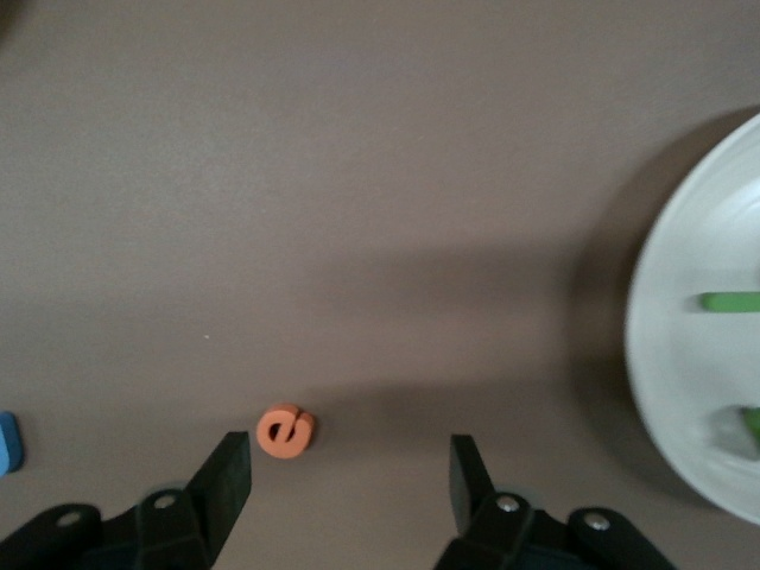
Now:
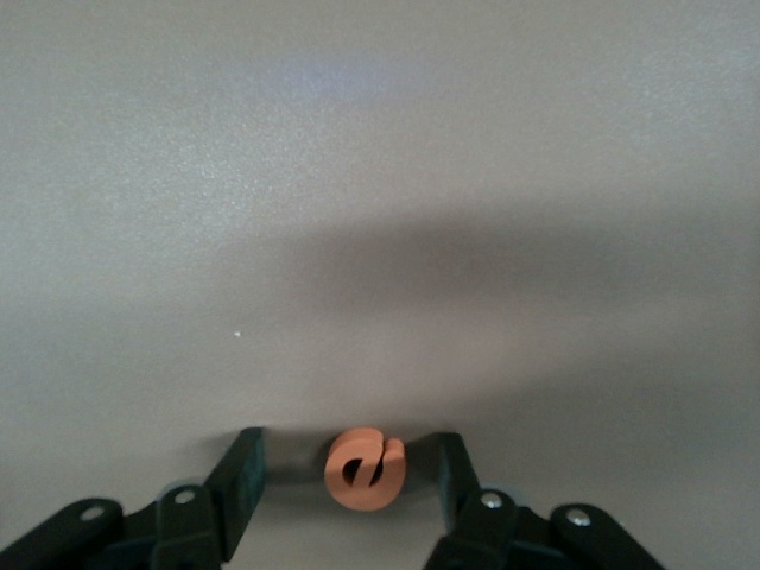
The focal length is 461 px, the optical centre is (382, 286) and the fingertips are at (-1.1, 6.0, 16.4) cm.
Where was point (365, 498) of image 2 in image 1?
[282, 449]
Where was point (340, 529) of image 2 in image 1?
[266, 470]
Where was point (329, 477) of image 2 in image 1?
[259, 435]
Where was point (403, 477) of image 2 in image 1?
[308, 437]
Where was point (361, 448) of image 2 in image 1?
[281, 416]
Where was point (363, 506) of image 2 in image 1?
[281, 455]
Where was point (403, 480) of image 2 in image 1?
[308, 438]
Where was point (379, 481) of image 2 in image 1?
[292, 439]
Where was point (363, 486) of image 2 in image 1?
[282, 441]
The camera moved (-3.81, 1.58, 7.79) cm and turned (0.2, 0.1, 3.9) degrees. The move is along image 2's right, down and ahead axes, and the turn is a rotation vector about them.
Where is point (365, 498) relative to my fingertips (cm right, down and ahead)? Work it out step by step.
Match in image 1: (282, 449)
Lens distortion: small
With the camera's turn undone = (282, 449) rotated by (-0.2, -0.1, -3.9) degrees = (292, 457)
Disparity in x = 292 − 365 = -73 px
Pixels from centre = 292 − 382 = -90 px
Depth = (focal length × move right − pixels from centre × move ahead) / disparity = (461 × (-3.81) − (-90) × 7.79) / (-73) = (-1756.41 − (-701.1)) / (-73) = -1055.31 / (-73) = 14.5 cm
Right of the camera = (x − centre x) × depth / focal length = (365 − 382) × 14.5 / 461 = -0.5 cm
Down from the camera = (y − centre y) × depth / focal length = (498 − 286) × 14.5 / 461 = 6.7 cm
Offset = (right, down, depth) − fingertips = (-0.5, 6.7, 14.5) − (-1.1, 6.0, 16.4) = (0.6, 0.7, -1.9) cm
Is that point where the fingertips would close? yes
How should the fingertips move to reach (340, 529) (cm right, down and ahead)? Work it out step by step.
Match in image 1: (266, 470)
Lens distortion: small
With the camera's turn undone = (266, 470) rotated by (-0.2, -0.1, -3.9) degrees = (278, 479)
Disparity in x = 278 − 340 = -62 px
Pixels from centre = 278 − 382 = -104 px
Depth = (focal length × move right − pixels from centre × move ahead) / disparity = (461 × (-3.81) − (-104) × 7.79) / (-62) = (-1756.41 − (-810.16)) / (-62) = -946.25 / (-62) = 15.3 cm
Right of the camera = (x − centre x) × depth / focal length = (340 − 382) × 15.3 / 461 = -1.4 cm
Down from the camera = (y − centre y) × depth / focal length = (529 − 286) × 15.3 / 461 = 8.1 cm
Offset = (right, down, depth) − fingertips = (-1.4, 8.1, 15.3) − (-1.1, 6.0, 16.4) = (-0.3, 2.1, -1.1) cm
Is that point where the fingertips would close? no
